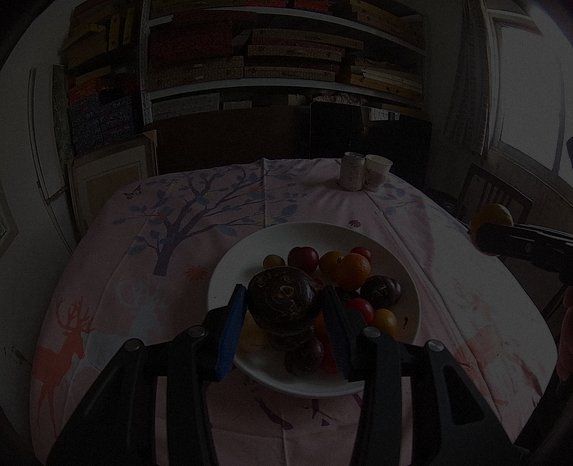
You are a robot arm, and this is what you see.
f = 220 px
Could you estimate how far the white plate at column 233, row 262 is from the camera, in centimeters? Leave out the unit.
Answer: 28.5
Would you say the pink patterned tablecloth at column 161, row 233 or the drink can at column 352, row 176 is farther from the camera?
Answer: drink can
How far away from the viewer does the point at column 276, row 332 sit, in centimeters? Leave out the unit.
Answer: 11.2
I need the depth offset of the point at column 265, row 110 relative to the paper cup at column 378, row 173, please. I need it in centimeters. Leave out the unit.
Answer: 55.9
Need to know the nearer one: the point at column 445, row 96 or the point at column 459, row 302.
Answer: point at column 459, row 302
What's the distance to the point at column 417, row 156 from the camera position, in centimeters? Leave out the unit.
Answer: 130.1
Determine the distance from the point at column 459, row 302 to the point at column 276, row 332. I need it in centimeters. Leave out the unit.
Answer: 31.7
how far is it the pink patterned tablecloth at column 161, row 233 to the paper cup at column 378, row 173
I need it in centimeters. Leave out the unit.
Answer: 51.6
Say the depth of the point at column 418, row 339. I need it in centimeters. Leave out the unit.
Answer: 21.7
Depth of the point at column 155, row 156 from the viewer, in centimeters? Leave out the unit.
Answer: 98.5
